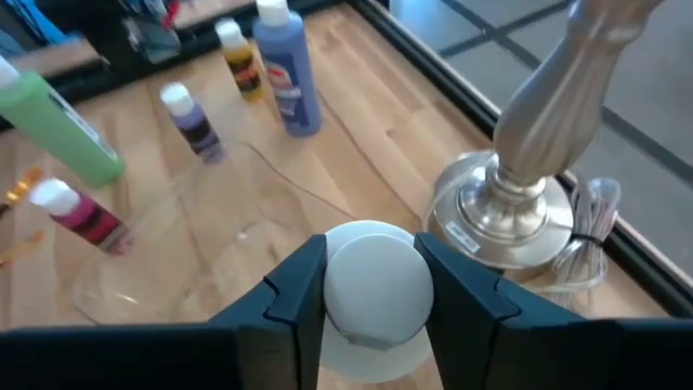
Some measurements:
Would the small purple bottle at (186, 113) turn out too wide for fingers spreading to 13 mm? Yes.
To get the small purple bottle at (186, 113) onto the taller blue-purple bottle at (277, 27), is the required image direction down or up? Up.
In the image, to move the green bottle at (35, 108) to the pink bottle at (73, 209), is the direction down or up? Down.
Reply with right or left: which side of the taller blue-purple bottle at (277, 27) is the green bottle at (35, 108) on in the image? Left.
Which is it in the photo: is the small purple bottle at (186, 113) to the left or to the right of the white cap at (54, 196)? Right.
